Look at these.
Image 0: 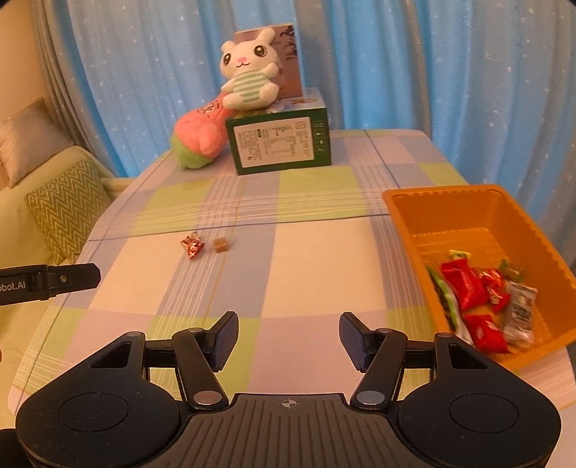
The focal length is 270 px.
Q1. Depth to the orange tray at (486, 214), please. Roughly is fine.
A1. ~14 inches

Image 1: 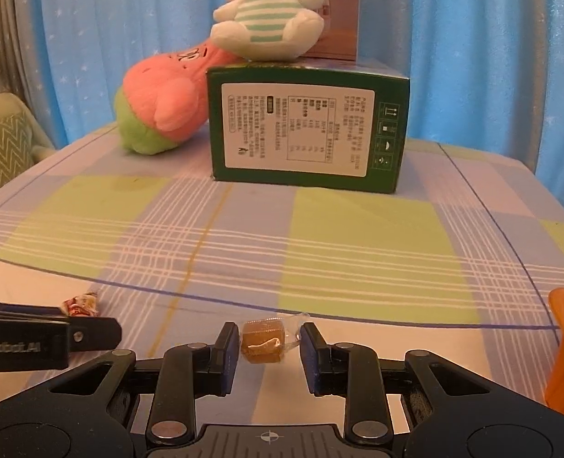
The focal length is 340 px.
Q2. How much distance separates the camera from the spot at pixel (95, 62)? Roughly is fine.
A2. ~35 inches

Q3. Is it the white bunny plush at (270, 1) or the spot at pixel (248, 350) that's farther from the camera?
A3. the white bunny plush at (270, 1)

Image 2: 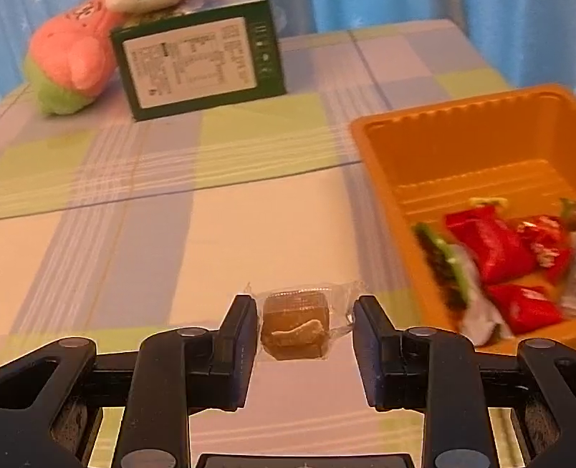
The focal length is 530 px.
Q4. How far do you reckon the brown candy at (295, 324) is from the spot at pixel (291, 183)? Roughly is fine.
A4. ~15 inches

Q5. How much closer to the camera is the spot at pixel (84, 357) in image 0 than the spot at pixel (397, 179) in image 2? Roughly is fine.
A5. 8 inches

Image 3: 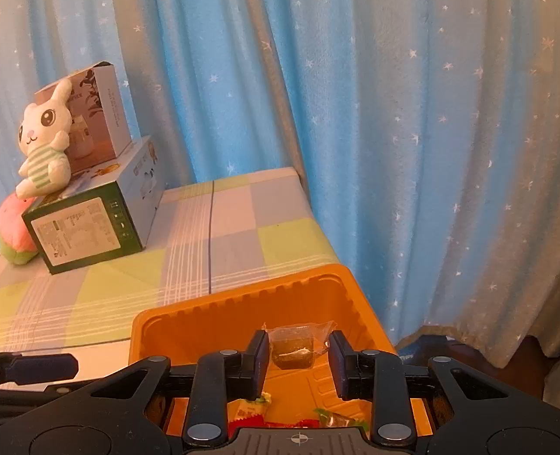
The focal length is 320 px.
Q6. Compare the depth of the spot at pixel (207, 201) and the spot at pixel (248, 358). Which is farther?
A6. the spot at pixel (207, 201)

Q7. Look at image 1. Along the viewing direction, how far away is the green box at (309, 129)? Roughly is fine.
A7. ~13 inches

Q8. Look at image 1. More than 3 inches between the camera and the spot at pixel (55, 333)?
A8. yes

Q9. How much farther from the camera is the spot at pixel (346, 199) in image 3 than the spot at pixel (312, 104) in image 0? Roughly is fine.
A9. 11 inches

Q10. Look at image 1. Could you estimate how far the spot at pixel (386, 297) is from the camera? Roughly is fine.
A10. ~9 inches

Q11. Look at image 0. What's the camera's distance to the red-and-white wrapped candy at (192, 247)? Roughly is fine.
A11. ~16 inches

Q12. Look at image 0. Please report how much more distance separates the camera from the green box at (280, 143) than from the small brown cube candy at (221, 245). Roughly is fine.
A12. ~5 inches

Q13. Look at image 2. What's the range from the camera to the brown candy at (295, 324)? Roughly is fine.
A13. ~5 inches

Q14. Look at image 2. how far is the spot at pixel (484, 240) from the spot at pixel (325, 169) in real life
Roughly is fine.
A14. ~8 inches

